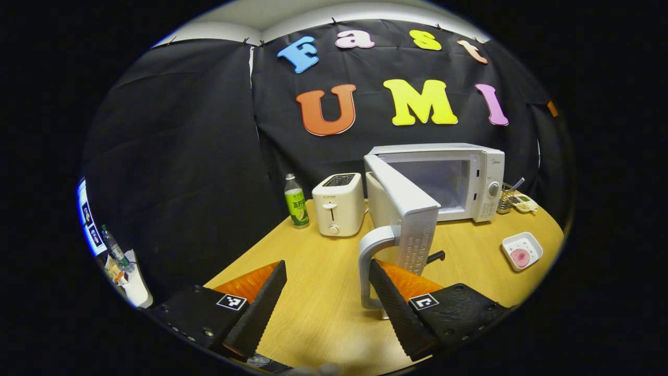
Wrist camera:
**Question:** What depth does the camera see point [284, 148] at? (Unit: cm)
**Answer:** It's 80 centimeters away.

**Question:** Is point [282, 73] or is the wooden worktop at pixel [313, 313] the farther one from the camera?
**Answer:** Point [282, 73], I'd say.

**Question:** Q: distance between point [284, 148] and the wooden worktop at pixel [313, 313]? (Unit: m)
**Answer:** ~0.79 meters

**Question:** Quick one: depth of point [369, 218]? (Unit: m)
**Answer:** Close to 0.54 meters.

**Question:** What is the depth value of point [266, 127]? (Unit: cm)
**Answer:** About 78 centimeters.

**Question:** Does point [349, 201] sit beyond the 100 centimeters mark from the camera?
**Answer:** Nope.

